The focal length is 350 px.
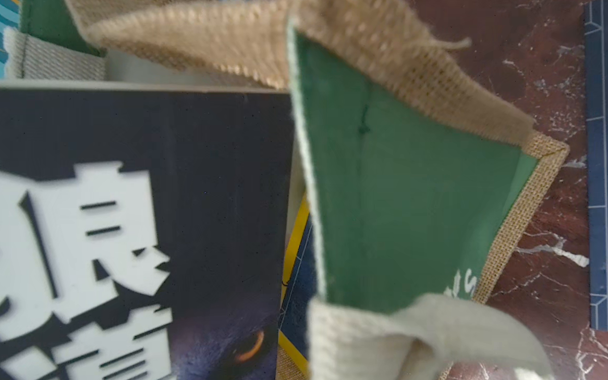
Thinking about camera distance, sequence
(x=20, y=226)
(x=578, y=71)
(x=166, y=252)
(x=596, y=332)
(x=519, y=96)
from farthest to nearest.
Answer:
1. (x=519, y=96)
2. (x=578, y=71)
3. (x=596, y=332)
4. (x=166, y=252)
5. (x=20, y=226)

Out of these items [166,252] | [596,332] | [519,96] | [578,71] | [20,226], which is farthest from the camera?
[519,96]

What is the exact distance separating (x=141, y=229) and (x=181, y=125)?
3.2 cm

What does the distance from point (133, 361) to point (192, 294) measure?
31 mm

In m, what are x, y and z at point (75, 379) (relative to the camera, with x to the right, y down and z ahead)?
(-0.076, 0.060, 0.119)

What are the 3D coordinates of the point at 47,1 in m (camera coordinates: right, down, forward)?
(-0.108, -0.073, 0.170)

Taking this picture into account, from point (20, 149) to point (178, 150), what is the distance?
0.036 metres

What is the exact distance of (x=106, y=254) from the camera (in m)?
0.111

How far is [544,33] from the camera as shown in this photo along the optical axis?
0.770 ft

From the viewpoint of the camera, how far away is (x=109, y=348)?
4.85 inches

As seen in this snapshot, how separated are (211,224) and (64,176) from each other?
4.4cm

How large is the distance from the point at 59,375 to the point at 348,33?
130mm

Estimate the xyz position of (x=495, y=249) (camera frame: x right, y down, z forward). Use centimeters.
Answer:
(13.7, 4.0, 23.6)

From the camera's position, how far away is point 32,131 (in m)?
0.092

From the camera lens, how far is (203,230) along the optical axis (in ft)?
0.414

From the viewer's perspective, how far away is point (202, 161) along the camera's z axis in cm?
11.8

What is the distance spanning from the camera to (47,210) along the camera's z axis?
0.323 ft

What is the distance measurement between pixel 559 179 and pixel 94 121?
0.828ft

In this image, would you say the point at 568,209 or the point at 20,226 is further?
the point at 568,209

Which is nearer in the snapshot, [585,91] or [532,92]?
[585,91]

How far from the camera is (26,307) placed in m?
0.107

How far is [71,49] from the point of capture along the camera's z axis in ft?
0.593
